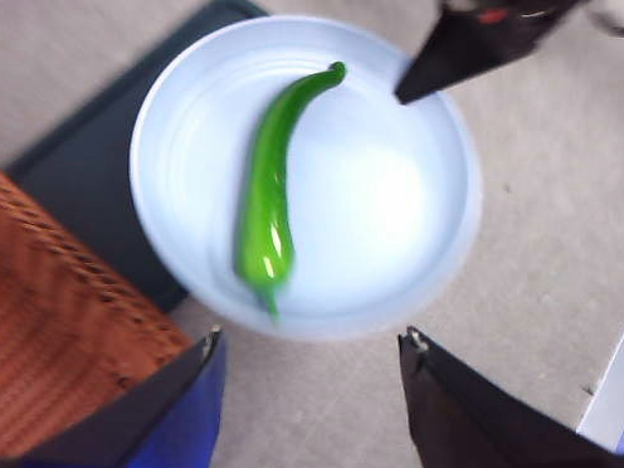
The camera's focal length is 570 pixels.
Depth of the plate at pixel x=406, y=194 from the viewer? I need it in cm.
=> 35.5 cm
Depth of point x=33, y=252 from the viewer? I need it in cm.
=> 35.3 cm
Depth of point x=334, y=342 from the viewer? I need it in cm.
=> 39.8 cm
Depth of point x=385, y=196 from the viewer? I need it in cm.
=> 35.3 cm
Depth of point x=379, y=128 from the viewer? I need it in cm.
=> 35.8 cm
